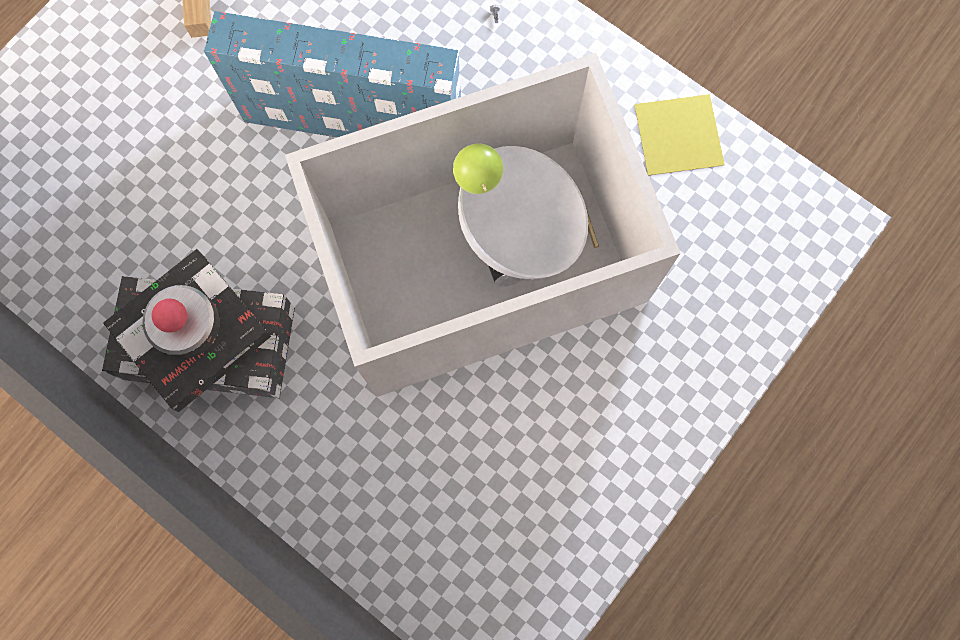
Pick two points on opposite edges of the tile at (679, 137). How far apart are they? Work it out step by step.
True size ≈ 10.4 cm
Opposite edges: (674, 99), (684, 170)
Size in the image = sqrt((684 - 674)^2 + (170 - 99)^2) = 72 px
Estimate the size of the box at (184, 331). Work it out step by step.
True size ≈ 14.6 cm
Opposite edges: (139, 368), (234, 292)
Size in the image = sqrt((234 - 139)^2 + (368 - 292)^2) = 122 px
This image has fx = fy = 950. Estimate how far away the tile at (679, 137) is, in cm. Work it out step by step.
Distance from the camera = focal length * true size / size in the image = 950 * 10.4 / 72 = 137.2 cm
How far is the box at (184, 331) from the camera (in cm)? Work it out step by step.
Distance from the camera = focal length * true size / size in the image = 950 * 14.6 / 122 = 113.7 cm
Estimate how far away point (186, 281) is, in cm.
117.6
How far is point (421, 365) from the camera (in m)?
1.15
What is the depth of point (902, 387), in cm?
187.1
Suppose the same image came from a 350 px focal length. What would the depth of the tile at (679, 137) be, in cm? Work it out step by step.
Distance from the camera = focal length * true size / size in the image = 350 * 10.4 / 72 = 50.6 cm
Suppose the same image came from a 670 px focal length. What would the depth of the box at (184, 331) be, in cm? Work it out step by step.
Distance from the camera = focal length * true size / size in the image = 670 * 14.6 / 122 = 80.2 cm
